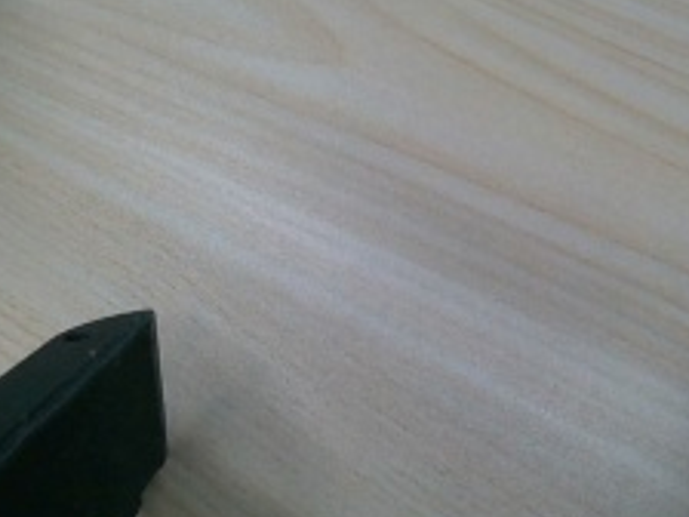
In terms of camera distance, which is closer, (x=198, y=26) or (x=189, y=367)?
(x=189, y=367)

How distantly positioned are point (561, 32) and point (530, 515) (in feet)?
0.321

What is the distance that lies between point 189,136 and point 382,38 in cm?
4.5

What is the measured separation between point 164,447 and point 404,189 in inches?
2.33

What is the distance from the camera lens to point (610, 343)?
10.4cm

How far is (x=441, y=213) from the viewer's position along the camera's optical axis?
0.389 feet

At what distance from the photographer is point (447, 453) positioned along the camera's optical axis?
3.85 inches

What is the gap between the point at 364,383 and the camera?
10.4cm

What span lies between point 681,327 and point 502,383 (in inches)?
1.24

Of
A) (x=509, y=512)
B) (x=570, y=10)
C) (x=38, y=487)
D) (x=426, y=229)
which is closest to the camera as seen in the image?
(x=38, y=487)

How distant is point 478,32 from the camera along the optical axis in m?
0.140

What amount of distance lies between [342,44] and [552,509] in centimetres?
9.8

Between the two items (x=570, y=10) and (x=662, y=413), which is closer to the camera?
(x=662, y=413)

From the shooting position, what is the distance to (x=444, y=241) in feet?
0.380

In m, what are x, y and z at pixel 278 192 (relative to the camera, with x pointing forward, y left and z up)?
(0.124, 0.012, 0.012)

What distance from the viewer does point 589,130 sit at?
0.125 meters

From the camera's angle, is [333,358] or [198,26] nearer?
[333,358]

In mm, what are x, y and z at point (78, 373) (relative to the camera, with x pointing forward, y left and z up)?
(65, 25, -11)

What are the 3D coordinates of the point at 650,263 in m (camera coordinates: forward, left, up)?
(0.110, -0.053, -0.001)

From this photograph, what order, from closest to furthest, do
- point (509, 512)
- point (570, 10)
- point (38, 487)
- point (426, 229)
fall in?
point (38, 487)
point (509, 512)
point (426, 229)
point (570, 10)

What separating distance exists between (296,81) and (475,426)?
77 mm

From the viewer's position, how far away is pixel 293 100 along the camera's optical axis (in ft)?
0.440

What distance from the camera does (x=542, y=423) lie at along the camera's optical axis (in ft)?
0.324
